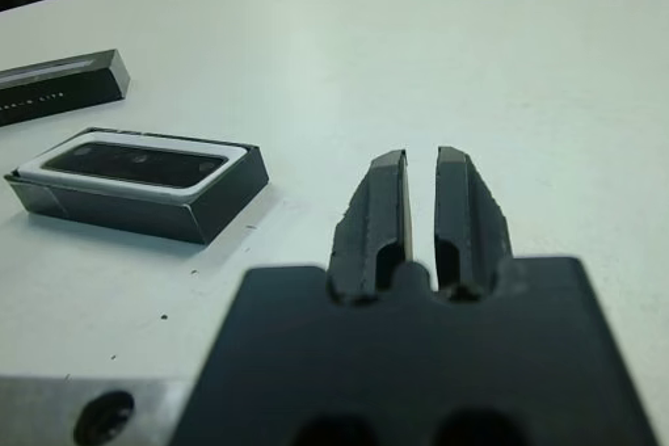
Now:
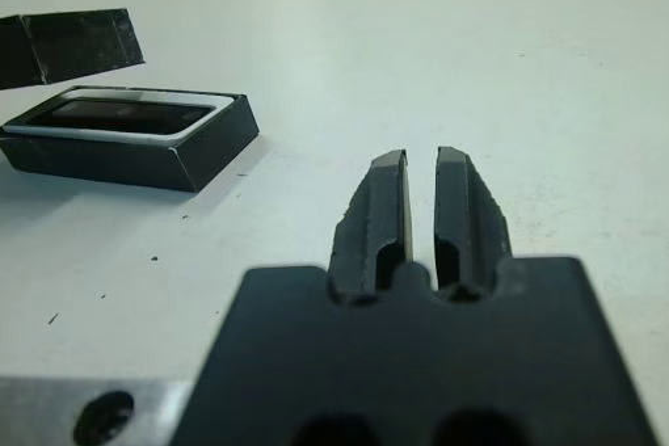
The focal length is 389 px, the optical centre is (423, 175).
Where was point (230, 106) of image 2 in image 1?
[243, 158]
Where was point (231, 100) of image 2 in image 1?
[244, 151]
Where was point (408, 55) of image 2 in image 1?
[415, 100]
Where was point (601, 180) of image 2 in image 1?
[602, 246]
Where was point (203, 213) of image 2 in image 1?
[212, 267]
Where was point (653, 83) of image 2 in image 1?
[654, 140]
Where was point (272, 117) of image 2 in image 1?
[280, 165]
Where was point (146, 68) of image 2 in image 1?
[158, 104]
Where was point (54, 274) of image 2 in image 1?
[65, 329]
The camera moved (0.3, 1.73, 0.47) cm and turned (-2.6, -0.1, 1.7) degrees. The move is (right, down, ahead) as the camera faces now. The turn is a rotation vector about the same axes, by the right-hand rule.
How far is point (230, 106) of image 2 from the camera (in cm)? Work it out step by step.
Match in image 1: (243, 158)
Lens distortion: small
Without the rotation = (243, 158) rotated by (2.6, 0.1, -1.7) degrees = (243, 146)
Parallax in y = 146 - 106 = 40 px
Pixels from centre = 146 - 175 = -29 px
Depth = (focal length · move down - pixels from centre · move ahead) / parallax = (389 · 1.73 - (-29) · 0.47) / 40 = (672.97 - (-13.63)) / 40 = 686.6 / 40 = 17.2 cm
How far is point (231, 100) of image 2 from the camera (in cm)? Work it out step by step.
Match in image 1: (244, 151)
Lens distortion: small
Without the rotation = (244, 151) rotated by (2.6, 0.1, -1.7) degrees = (243, 139)
Parallax in y = 139 - 100 = 39 px
Pixels from centre = 139 - 175 = -36 px
Depth = (focal length · move down - pixels from centre · move ahead) / parallax = (389 · 1.73 - (-36) · 0.47) / 39 = (672.97 - (-16.92)) / 39 = 689.89 / 39 = 17.7 cm
